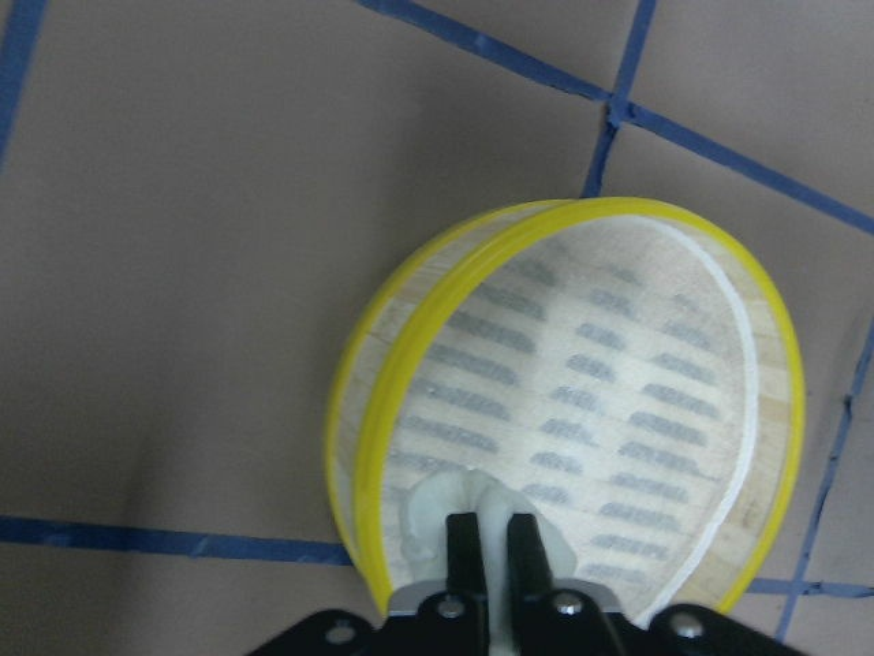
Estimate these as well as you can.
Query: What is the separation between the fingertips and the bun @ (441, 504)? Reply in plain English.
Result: From the end effector fingertips to the bun @ (441, 504) it is 1.8 cm.
